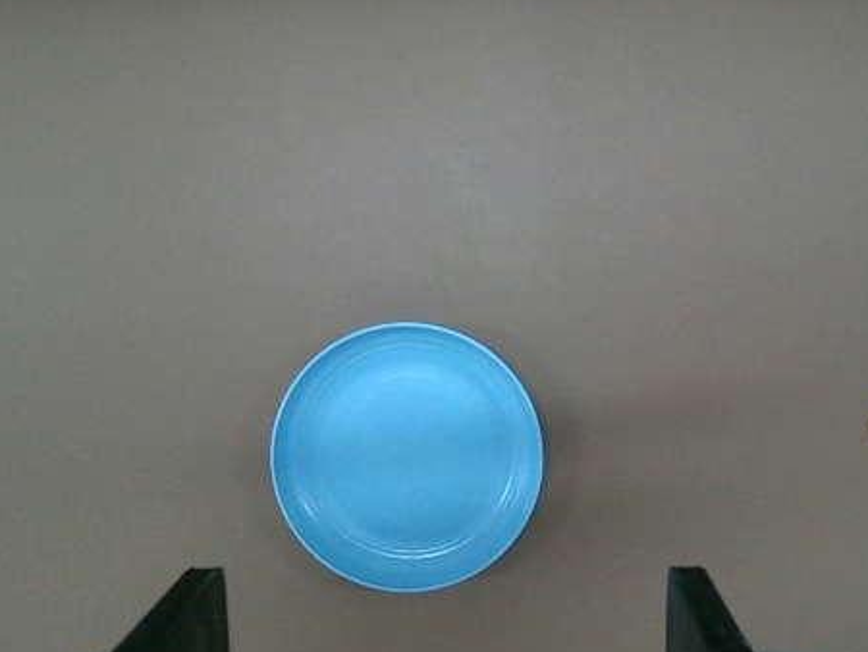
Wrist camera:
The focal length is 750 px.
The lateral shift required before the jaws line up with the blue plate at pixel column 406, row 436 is 6 cm left.
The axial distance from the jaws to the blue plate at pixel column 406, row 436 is 39 cm.
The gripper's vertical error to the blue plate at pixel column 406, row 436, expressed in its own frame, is 8 cm down.
